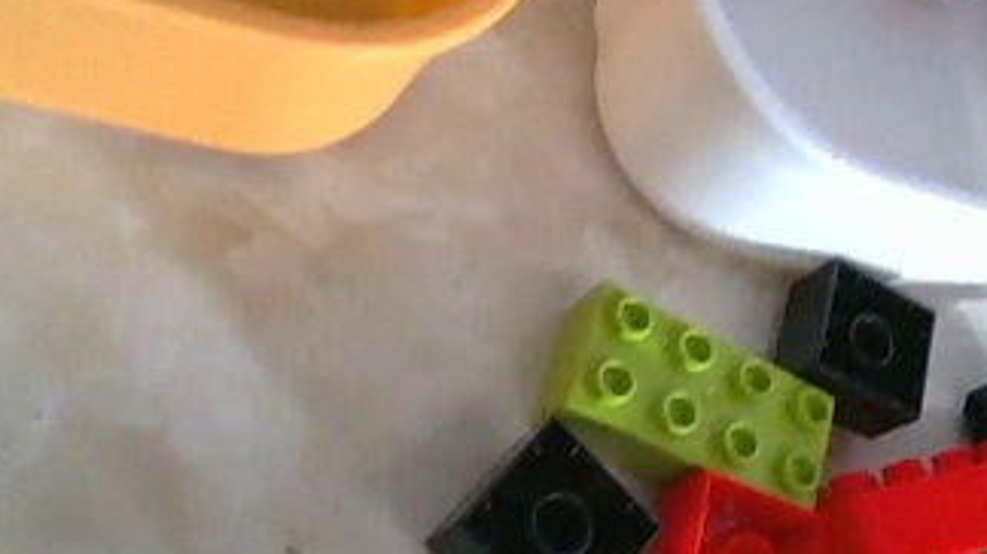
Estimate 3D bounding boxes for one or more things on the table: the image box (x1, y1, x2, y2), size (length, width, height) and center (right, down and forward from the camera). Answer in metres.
- black toy brick: [774, 262, 935, 438], [0.036, 0.034, 0.024], [0.084, 0.021, 0.288] m

